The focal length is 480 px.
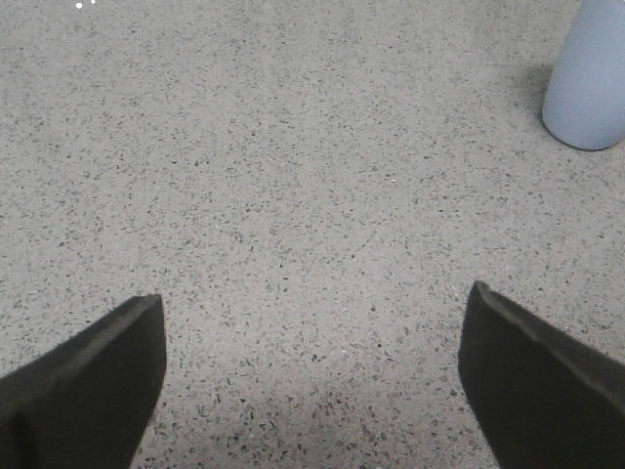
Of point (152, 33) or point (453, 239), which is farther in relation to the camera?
point (152, 33)

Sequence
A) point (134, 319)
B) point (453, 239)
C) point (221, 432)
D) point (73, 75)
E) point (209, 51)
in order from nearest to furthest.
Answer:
point (134, 319) < point (221, 432) < point (453, 239) < point (73, 75) < point (209, 51)

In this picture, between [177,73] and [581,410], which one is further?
[177,73]

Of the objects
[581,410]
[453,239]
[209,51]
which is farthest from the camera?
[209,51]

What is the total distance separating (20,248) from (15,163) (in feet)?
0.212

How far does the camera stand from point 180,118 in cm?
32.8

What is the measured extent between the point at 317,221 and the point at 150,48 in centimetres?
20.1

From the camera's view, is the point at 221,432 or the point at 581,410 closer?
the point at 581,410

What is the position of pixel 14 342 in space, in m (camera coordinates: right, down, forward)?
(-0.145, 0.063, 0.234)

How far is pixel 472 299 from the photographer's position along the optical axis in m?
0.106

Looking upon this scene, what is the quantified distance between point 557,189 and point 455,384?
15.3 cm

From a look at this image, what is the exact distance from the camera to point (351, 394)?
23.0 cm

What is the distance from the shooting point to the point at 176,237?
27.4 cm

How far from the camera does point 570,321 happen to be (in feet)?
0.847

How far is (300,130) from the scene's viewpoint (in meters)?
0.329

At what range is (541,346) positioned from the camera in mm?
81

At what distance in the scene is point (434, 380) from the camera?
236 millimetres

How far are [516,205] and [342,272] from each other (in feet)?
0.401

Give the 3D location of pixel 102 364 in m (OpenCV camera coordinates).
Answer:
(-0.035, 0.025, 0.081)

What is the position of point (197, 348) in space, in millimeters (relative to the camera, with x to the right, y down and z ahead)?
(-57, 67, 238)

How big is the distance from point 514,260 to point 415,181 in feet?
0.248

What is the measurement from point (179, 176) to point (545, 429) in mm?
258

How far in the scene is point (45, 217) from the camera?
276mm
